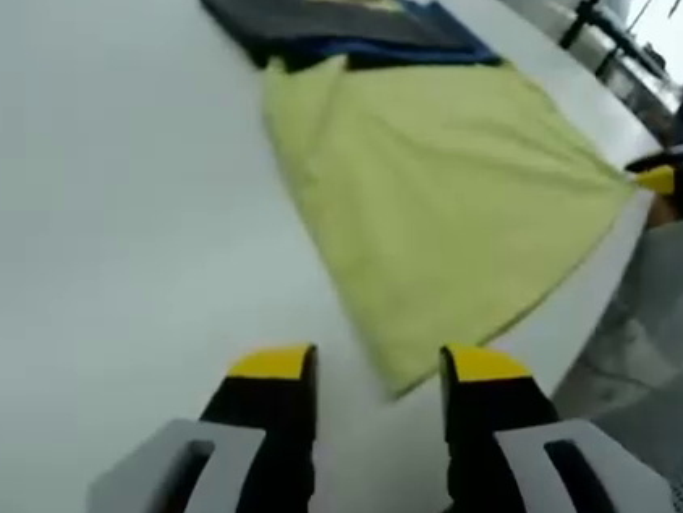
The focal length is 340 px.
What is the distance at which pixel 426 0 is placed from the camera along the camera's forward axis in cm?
43.1

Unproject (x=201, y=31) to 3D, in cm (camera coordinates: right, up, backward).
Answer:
(-12.6, 18.4, -23.0)

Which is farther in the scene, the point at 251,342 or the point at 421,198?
the point at 421,198

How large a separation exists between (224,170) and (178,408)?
11.7cm

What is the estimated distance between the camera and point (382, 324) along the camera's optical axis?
0.492 ft

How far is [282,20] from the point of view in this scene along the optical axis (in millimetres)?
254

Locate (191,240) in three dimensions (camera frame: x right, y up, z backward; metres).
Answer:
(-0.068, 0.005, -0.146)

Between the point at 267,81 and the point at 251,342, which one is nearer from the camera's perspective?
the point at 251,342

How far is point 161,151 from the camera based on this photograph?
164mm

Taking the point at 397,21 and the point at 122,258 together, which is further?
the point at 397,21

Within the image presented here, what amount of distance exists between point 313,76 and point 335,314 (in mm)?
169

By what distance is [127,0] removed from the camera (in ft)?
0.780

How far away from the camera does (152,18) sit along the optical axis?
22.7 centimetres

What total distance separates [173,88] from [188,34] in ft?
0.269

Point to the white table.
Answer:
(55, 227)

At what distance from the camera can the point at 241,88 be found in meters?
0.205

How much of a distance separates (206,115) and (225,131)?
0.065 feet

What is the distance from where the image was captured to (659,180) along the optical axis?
251mm
